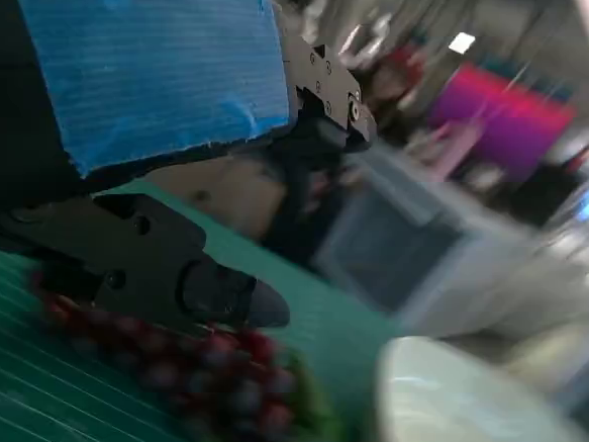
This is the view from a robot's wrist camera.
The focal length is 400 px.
### How far would I have to move to get from the plate seen at [460, 395] to the grapes seen at [216, 372] in a straight line? Reply in plain English.
About 0.8 ft, straight-line.

### From where this photo was taken, how far away is the grapes seen at [216, 372]? Reply in plain English.
Estimated at 0.7 ft.

### camera to the plate seen at [460, 395] distance pls
Reply in plain English.
It's 1.2 ft away.

### Work out how far the spot at pixel [139, 404] is from the spot at pixel [557, 223]. Reply in plain English.
It comes to 6.9 ft.

### What's the range from the camera to the spot at pixel [139, 404]? Reply in plain English.
Around 0.7 ft.

